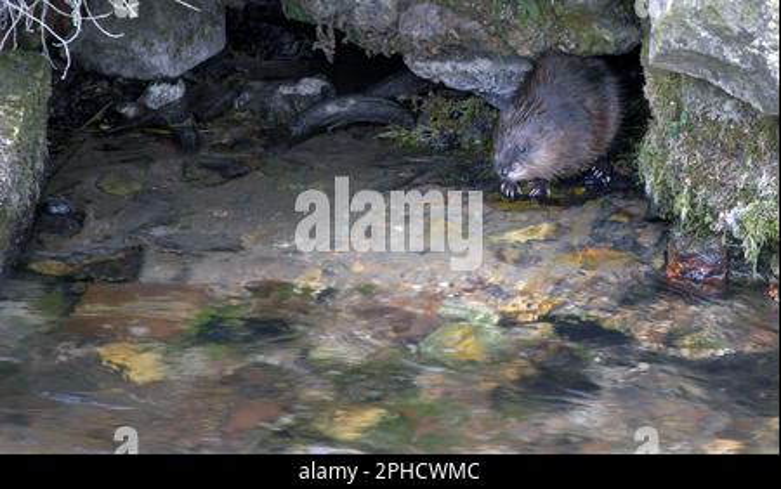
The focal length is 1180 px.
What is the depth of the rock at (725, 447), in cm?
464.5
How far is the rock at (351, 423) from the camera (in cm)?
495.3
